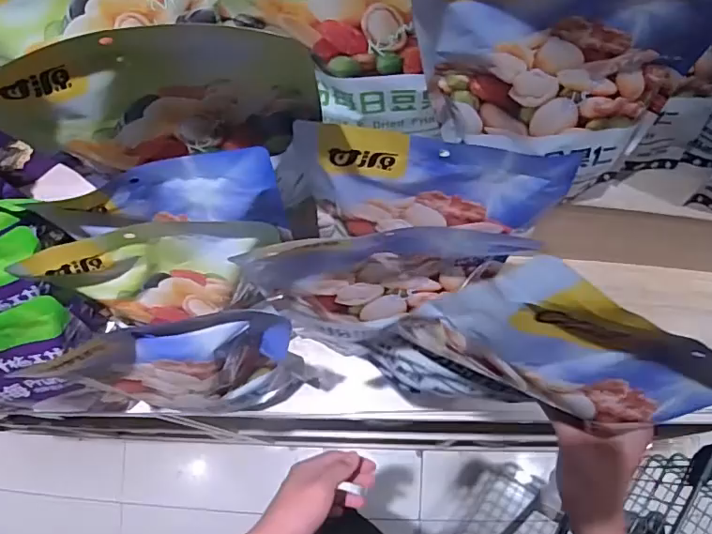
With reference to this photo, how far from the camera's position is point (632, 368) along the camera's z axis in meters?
0.268

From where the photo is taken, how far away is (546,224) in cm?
57.1

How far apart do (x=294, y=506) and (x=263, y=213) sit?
24.8 centimetres

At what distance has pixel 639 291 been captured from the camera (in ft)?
2.037

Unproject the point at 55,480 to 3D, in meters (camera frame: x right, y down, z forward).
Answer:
(-0.799, 0.551, 1.310)

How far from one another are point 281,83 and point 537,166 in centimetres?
19.1

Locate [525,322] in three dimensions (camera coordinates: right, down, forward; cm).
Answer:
(7.2, 2.1, 23.6)

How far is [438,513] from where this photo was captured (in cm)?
126.5

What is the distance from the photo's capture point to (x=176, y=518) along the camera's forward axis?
131.2 centimetres

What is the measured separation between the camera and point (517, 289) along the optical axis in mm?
215

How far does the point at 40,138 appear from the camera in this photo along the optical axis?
0.353m

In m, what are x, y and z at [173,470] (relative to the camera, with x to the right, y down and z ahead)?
(-0.458, 0.508, 1.340)

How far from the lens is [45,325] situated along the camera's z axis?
42.8 centimetres

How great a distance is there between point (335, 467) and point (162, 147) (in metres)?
0.311

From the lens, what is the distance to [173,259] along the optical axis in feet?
1.458
